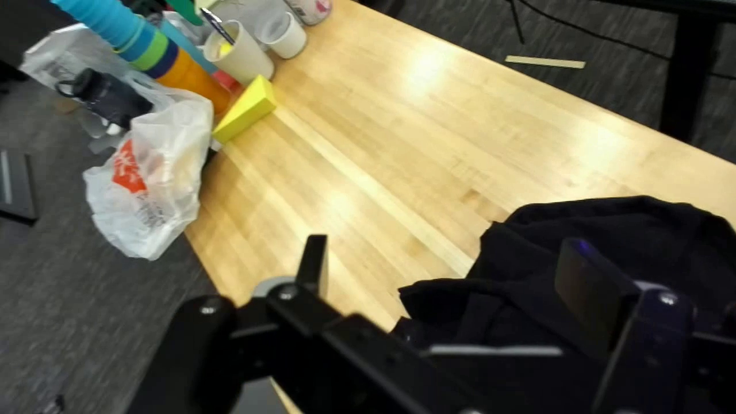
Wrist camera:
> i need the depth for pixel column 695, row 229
Its depth is about 429 millimeters.
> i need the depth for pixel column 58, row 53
Its depth is about 837 millimeters.
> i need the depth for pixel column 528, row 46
Its depth is about 1665 millimeters.
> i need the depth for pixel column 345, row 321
Its depth is about 97 millimeters.
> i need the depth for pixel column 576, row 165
Its depth is about 539 millimeters.
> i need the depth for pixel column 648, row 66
Its depth is about 1422 millimeters.
